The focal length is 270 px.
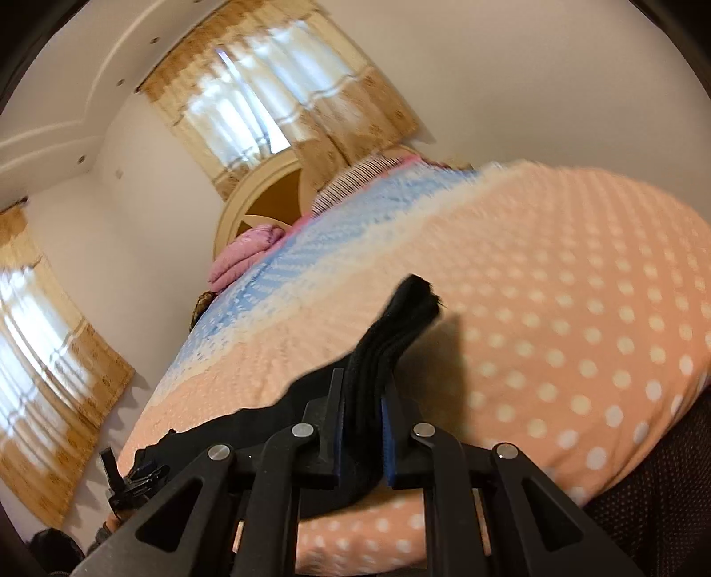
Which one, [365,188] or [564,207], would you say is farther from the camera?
[365,188]

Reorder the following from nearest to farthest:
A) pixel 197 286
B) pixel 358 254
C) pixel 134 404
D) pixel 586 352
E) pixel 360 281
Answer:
pixel 586 352 → pixel 360 281 → pixel 358 254 → pixel 134 404 → pixel 197 286

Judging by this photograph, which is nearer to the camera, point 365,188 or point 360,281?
point 360,281

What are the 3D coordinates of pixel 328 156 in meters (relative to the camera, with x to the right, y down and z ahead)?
(-0.198, -1.005, 1.639)

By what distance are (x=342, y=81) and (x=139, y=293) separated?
93.63 inches

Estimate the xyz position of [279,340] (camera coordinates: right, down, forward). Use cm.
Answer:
(-14.1, 6.3, 47.7)

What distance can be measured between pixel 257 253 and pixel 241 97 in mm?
1221

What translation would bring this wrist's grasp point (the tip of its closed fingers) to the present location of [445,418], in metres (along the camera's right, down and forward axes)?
(0.049, 0.028, 0.010)

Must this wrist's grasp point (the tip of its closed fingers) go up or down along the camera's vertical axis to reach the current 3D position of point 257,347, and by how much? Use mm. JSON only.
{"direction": "down", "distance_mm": 49}

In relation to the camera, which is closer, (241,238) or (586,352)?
(586,352)

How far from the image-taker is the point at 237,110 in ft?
4.806

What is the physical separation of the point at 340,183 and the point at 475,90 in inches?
47.97

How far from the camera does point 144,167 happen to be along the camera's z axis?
64.35 inches

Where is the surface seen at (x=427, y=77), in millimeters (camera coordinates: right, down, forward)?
(488, -1591, 1352)

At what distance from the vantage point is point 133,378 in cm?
150.7

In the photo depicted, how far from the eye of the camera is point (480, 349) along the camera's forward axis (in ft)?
0.518

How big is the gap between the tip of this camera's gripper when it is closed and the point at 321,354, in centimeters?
18.5

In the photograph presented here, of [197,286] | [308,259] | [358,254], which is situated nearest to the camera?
[358,254]

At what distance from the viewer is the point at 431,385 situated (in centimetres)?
16.4

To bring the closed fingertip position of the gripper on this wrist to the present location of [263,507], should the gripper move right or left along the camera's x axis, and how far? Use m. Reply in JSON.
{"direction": "left", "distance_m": 0.022}

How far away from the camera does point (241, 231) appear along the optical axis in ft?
6.396

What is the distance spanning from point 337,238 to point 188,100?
1.949 meters

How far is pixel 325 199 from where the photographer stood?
1.574 meters

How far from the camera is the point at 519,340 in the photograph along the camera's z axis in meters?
0.140

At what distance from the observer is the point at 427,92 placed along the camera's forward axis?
1.422 meters

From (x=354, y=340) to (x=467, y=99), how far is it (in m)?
2.040

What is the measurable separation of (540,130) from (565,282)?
5.441 ft
